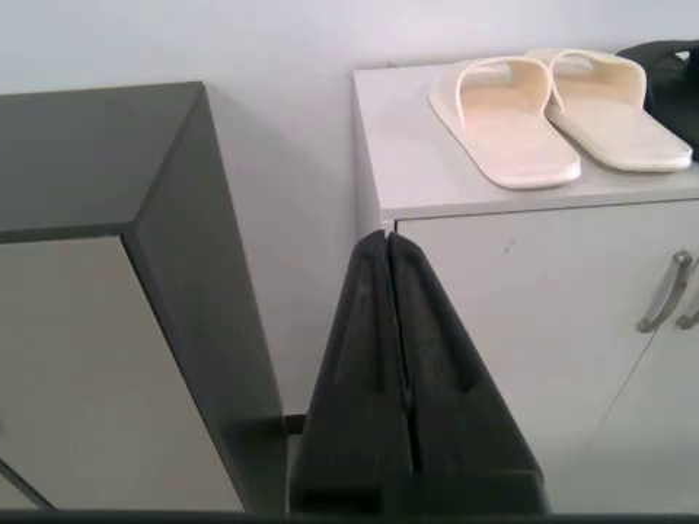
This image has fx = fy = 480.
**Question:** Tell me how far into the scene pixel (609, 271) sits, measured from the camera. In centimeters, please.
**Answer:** 40.8

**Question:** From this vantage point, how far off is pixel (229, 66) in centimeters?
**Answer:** 63.6

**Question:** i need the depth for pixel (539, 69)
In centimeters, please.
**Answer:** 45.4

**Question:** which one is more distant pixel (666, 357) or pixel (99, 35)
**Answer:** pixel (99, 35)

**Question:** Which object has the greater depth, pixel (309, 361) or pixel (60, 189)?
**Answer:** pixel (309, 361)

